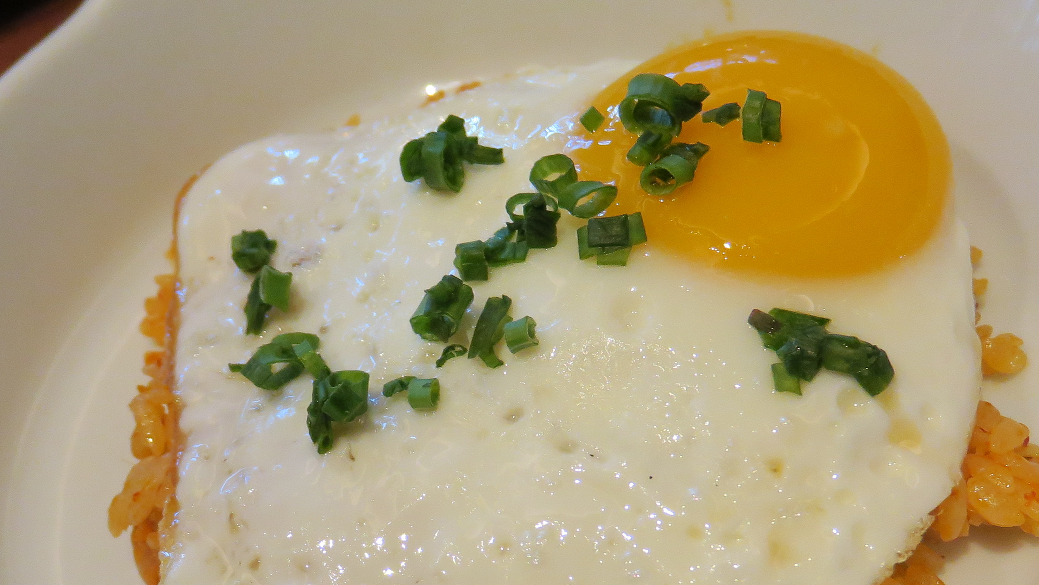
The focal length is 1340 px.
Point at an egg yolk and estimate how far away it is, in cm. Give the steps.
Location: (794, 180)
Endpoints: (576, 144), (948, 171)
Size in pixels = √((948 - 576)² + (171 - 144)²) = 373 px
Physical size ≈ 4.3 cm
Distance from the camera = focal length × physical size / size in pixels = 1340 × 4.3 / 373 = 15.4 cm
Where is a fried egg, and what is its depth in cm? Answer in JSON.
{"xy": [579, 436], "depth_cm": 15.1}
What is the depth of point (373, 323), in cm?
16.6
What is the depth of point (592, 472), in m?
0.15
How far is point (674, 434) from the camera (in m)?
0.15
